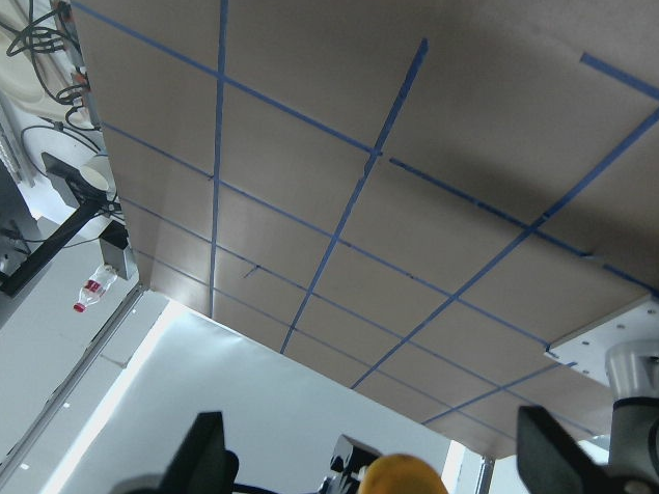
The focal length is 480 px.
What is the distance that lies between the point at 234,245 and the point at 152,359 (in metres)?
1.603

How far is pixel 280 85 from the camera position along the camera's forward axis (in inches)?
25.18

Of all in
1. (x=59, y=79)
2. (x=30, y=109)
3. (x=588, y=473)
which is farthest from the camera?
(x=30, y=109)

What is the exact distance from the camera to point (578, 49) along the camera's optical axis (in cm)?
45.7

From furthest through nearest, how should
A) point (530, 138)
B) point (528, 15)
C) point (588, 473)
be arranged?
point (530, 138) → point (528, 15) → point (588, 473)

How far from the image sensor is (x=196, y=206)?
97.2cm

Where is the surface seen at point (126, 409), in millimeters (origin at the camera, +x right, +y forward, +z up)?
(-960, 2282, -767)

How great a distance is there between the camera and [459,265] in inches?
30.90

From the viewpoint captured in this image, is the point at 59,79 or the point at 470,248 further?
the point at 59,79

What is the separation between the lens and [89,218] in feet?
4.058

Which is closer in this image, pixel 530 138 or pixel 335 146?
pixel 530 138

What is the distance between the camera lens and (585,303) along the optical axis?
0.736 meters

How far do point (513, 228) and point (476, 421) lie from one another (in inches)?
30.41

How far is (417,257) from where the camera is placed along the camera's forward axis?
81.3cm

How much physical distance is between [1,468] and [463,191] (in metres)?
1.262

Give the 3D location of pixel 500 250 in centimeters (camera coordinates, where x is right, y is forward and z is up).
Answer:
(25.5, 71.8, -0.5)

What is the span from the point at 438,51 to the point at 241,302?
0.903 meters

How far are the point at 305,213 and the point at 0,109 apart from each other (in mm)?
816

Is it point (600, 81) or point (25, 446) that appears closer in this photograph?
point (600, 81)

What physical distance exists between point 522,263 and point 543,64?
325 mm

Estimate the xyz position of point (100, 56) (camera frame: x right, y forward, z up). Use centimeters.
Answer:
(-35.0, 73.7, 29.1)

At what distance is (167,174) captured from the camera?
92.3cm

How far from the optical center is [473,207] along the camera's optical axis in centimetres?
67.1
